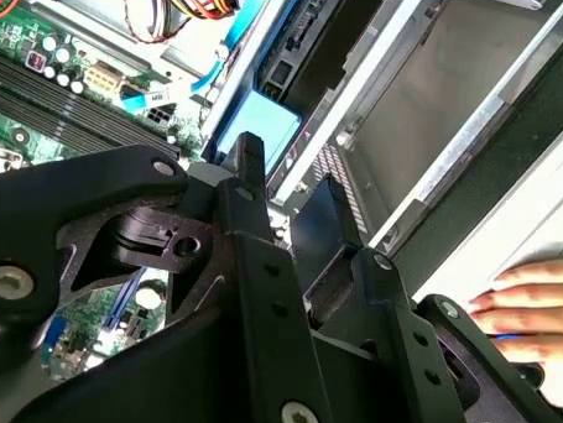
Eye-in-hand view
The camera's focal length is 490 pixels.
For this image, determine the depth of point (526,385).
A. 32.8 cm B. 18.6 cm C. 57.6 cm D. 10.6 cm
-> D. 10.6 cm
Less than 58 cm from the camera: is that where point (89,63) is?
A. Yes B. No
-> A. Yes
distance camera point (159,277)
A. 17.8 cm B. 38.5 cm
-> B. 38.5 cm
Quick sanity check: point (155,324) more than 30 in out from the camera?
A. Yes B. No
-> B. No
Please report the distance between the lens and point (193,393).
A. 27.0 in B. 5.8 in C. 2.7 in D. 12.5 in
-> C. 2.7 in
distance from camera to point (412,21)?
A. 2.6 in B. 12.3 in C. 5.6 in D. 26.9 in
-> B. 12.3 in
